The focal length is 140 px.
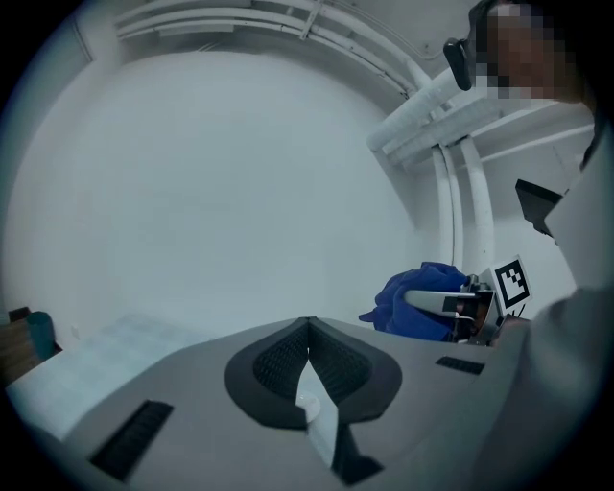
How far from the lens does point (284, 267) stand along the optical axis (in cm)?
60.5

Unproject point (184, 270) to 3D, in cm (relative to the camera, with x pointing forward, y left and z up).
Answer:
(46.5, 47.9, -9.9)

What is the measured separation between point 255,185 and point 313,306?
1.964ft

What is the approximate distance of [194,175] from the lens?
48.7cm

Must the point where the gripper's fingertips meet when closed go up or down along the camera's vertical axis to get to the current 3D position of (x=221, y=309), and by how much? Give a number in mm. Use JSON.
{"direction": "down", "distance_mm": 202}

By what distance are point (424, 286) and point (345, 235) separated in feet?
1.859

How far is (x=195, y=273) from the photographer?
48.0 cm

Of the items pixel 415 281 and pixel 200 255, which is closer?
pixel 415 281

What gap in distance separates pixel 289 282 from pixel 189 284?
16.16 inches

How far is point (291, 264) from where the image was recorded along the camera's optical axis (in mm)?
616

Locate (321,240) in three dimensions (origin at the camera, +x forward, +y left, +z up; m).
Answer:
(0.670, -0.070, 0.026)

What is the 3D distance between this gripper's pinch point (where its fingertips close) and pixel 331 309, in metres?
0.628

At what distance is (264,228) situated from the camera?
58.4 centimetres

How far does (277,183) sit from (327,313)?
2.136 ft

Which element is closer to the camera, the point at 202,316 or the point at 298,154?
the point at 202,316

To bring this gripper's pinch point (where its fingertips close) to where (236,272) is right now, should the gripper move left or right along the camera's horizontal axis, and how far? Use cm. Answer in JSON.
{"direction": "left", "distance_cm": 28.8}

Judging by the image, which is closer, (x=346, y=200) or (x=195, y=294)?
(x=195, y=294)

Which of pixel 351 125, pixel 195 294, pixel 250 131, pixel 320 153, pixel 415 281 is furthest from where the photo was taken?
pixel 351 125

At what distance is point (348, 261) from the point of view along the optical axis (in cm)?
71.6

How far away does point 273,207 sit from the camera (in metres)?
0.601

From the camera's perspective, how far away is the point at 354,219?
74.2cm

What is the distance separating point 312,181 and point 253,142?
34.2cm

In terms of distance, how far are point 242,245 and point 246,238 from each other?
0.034 metres

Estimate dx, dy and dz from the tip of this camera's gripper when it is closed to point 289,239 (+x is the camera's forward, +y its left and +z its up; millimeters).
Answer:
(508, 84, 81)

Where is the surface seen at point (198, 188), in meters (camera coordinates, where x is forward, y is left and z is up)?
(0.494, 0.450, 0.238)

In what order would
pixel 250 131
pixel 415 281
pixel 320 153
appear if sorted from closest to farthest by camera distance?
pixel 415 281 → pixel 250 131 → pixel 320 153

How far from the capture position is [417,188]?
3.147ft
